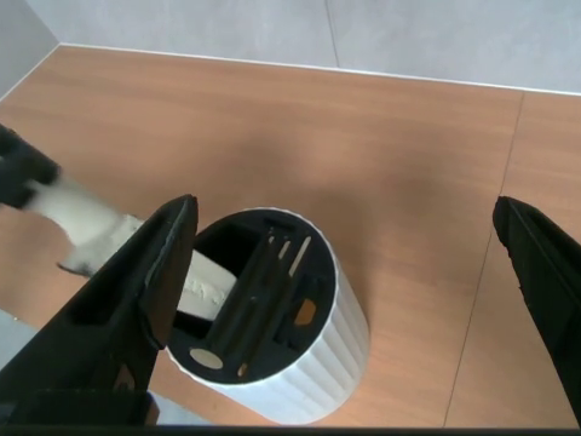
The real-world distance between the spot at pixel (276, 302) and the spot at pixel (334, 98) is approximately 46.2 cm.
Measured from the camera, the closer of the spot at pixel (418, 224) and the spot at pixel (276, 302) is the spot at pixel (276, 302).
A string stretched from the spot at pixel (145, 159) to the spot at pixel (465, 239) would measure 56.4 cm.
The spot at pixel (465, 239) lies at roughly 47.1 cm from the camera.
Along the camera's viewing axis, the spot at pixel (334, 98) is 67.1 cm out.
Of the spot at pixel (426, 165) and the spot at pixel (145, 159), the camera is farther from the spot at pixel (145, 159).
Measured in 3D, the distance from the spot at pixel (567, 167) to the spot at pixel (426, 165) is 17.6 cm.
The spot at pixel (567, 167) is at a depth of 47.7 cm.
